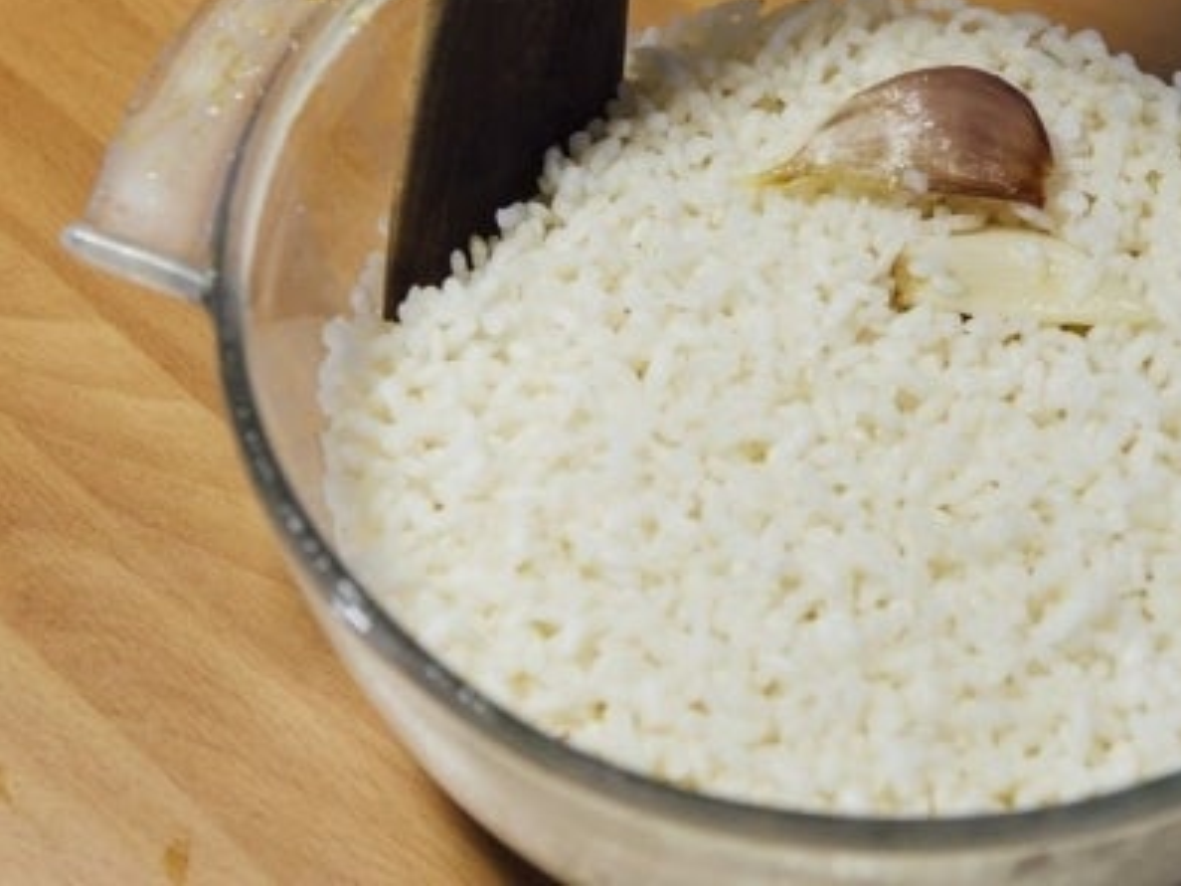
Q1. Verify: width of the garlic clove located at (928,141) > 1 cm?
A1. Yep.

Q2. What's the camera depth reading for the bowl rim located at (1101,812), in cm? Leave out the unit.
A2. 44.7

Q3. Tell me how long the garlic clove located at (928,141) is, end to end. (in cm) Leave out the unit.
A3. 4.4

